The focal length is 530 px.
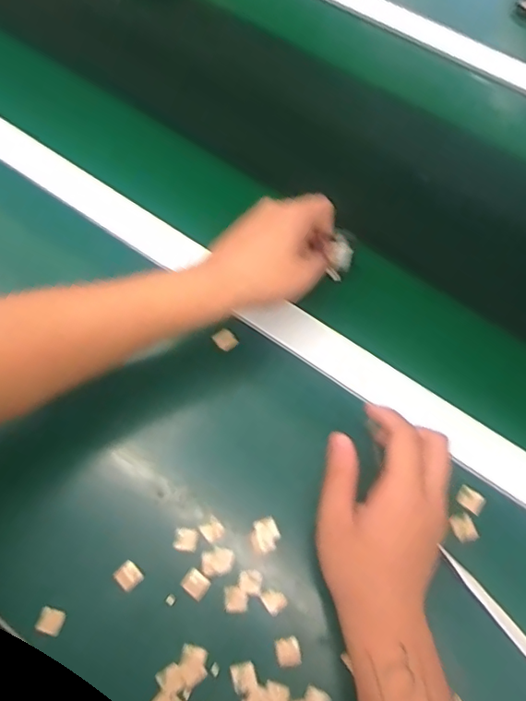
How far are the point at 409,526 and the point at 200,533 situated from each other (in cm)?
16.1

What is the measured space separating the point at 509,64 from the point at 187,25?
0.51 m

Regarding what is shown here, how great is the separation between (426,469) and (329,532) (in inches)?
3.05

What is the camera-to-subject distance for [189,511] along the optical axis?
1.368 feet

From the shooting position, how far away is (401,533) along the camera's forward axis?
0.34m

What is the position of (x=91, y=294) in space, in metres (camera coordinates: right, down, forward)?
(-0.120, -0.039, 0.373)

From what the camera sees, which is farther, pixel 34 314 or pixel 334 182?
pixel 334 182

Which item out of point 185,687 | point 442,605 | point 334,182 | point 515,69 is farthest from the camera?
point 334,182

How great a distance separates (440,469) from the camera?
361 millimetres

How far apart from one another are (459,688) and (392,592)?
0.583ft

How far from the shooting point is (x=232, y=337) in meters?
0.48

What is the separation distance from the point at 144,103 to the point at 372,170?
1.355ft

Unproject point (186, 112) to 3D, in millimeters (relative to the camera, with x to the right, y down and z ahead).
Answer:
(-132, -412, 923)

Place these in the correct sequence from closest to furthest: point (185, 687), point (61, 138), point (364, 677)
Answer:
1. point (364, 677)
2. point (185, 687)
3. point (61, 138)

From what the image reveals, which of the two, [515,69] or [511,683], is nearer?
[511,683]

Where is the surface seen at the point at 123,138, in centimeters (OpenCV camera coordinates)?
(-23.9, -36.2, 91.3)

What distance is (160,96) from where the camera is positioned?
2.924 ft

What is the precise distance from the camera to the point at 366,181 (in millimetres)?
754

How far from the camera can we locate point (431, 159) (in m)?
0.73

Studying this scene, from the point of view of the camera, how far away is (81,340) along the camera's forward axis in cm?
36.7

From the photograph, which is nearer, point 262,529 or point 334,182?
point 262,529

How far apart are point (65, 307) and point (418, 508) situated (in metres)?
0.27

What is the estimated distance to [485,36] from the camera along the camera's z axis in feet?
2.27
